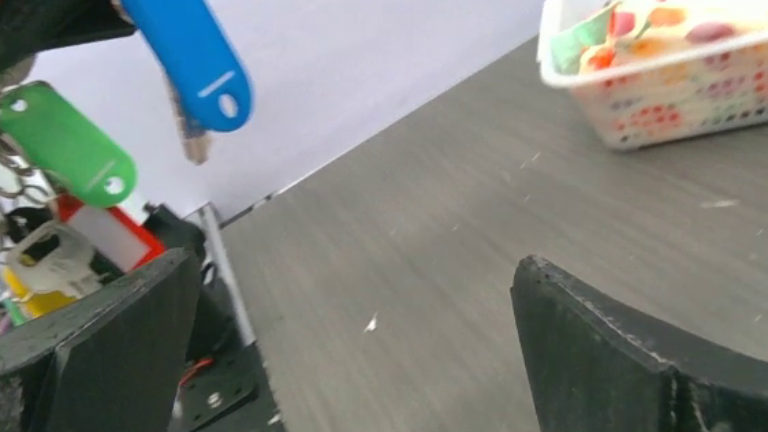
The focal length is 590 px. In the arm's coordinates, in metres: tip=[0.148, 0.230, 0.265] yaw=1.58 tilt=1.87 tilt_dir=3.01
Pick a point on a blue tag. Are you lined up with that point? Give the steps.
Blue tag: pixel (182, 32)
Where the gripper would land if lowered straight down: (352, 267)
Error right in the picture ≈ -0.006 m
Error up in the picture ≈ 0.001 m
Picture right, in the arm's axes = (cos(yaw), sin(yaw)) = (cos(1.58), sin(1.58)) = (-0.009, 1.000)
Picture up, in the arm's axes = (-sin(yaw), cos(yaw)) = (-1.000, -0.009)
Move = error right * picture right + error up * picture up = -0.006 * (-0.009, 1.000) + 0.001 * (-1.000, -0.009) = (-0.001, -0.006) m
New position = tip + move = (0.148, 0.230) + (-0.001, -0.006) = (0.147, 0.224) m
Length of the move = sqrt((-0.001)^2 + (-0.006)^2) = 0.006 m
Lined up (within 0.02 m)? 0.006 < 0.02, so yes
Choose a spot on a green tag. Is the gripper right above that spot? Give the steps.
Green tag: pixel (66, 144)
Where the gripper would land if lowered straight down: (352, 267)
Error right in the picture ≈ -0.070 m
Error up in the picture ≈ 0.037 m
Picture right, in the arm's axes = (cos(yaw), sin(yaw)) = (cos(1.58), sin(1.58)) = (-0.009, 1.000)
Picture up, in the arm's axes = (-sin(yaw), cos(yaw)) = (-1.000, -0.009)
Move = error right * picture right + error up * picture up = -0.070 * (-0.009, 1.000) + 0.037 * (-1.000, -0.009) = (-0.036, -0.070) m
New position = tip + move = (0.148, 0.230) + (-0.036, -0.070) = (0.112, 0.160) m
Length of the move = sqrt((-0.036)^2 + (-0.070)^2) = 0.079 m
Lined up (within 0.02 m)? 0.079 >= 0.02, so no
